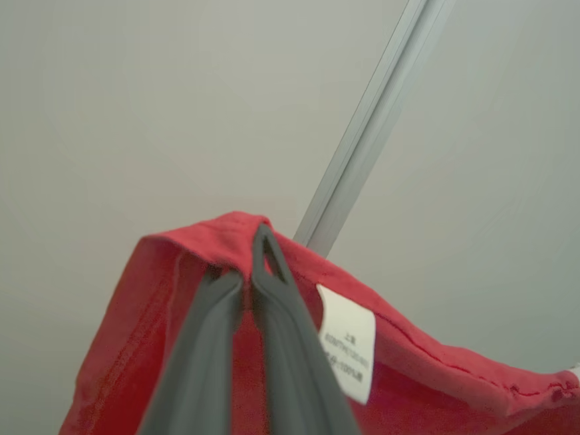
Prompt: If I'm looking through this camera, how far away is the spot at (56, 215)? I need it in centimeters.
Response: Approximately 34.1cm.

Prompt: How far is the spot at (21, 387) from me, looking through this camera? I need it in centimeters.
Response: Approximately 36.1cm.

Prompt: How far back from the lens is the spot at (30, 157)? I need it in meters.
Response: Approximately 0.319m.

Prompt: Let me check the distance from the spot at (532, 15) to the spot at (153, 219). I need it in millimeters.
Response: Approximately 692mm.

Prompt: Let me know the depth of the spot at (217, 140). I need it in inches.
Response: Approximately 15.9in.

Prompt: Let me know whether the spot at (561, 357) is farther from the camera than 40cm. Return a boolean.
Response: True

